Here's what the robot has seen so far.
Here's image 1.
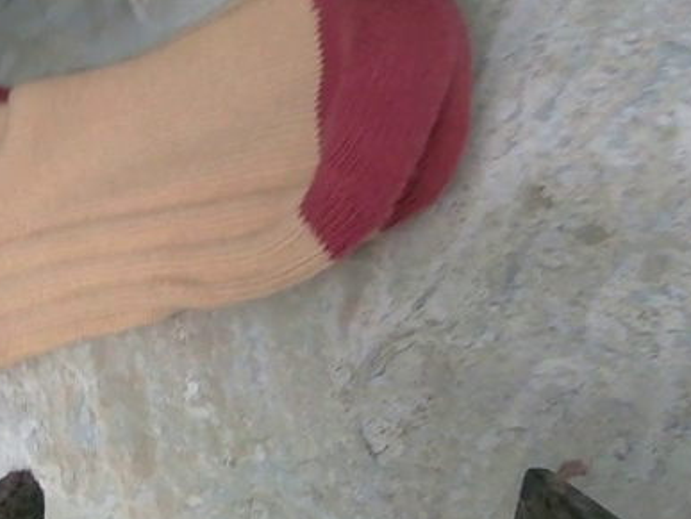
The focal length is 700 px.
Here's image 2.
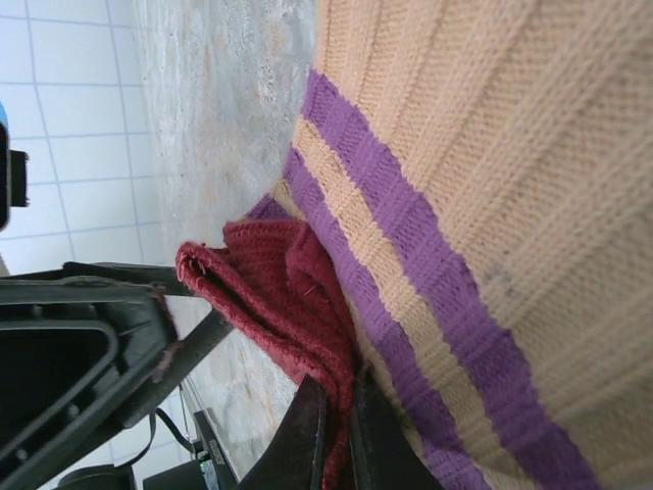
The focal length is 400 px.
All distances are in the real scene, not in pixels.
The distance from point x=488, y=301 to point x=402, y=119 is 4 cm.
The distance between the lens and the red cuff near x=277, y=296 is 11 cm.
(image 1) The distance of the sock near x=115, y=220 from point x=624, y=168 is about 12 cm.
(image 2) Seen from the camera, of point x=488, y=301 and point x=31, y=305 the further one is point x=31, y=305.
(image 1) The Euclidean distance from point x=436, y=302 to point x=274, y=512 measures 6 cm.
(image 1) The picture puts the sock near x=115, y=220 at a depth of 18 cm.
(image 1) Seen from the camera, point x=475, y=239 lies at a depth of 16 cm.
